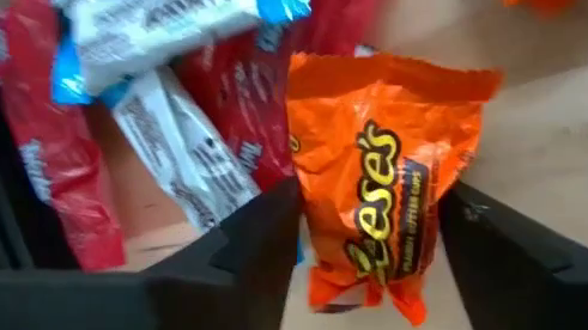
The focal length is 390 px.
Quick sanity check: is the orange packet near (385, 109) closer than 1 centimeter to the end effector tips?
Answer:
No
